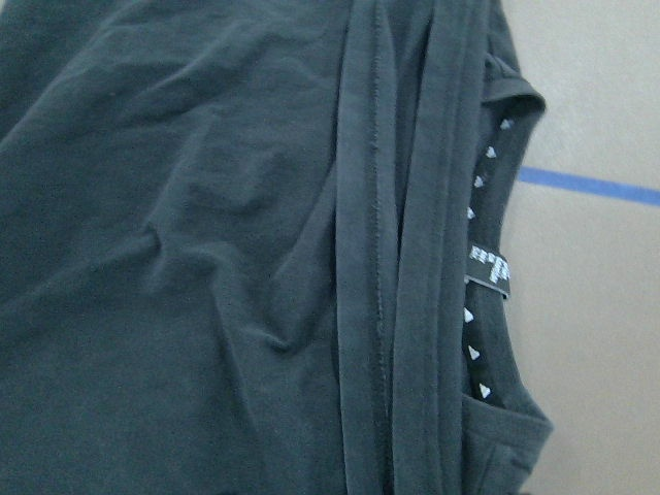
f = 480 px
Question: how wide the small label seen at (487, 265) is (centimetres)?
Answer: 2.2

